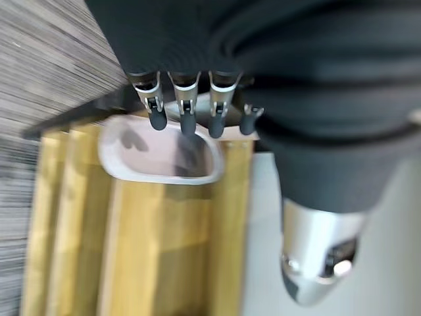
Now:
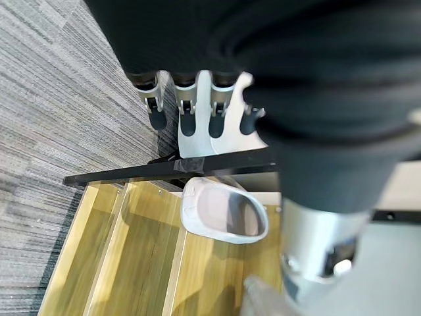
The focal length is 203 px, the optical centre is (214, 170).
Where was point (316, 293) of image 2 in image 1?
on the gripper
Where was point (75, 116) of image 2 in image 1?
[13, 55]
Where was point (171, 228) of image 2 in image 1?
hidden
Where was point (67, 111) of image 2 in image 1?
[2, 50]
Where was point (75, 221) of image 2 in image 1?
[42, 175]
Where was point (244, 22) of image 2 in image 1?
on the gripper
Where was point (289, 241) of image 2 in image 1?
on the gripper
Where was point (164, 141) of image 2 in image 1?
hidden
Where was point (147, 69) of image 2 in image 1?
on the gripper
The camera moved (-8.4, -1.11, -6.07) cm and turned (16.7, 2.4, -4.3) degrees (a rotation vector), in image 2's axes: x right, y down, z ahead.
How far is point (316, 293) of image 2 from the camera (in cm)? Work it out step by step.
Same point in image 1: it moves with the camera, so can't triangulate
Depth ≈ 7.5 cm
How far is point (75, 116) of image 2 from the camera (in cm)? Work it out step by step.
Same point in image 1: (13, 55)
Lens distortion: too large to triangulate
Depth ≈ 56.1 cm
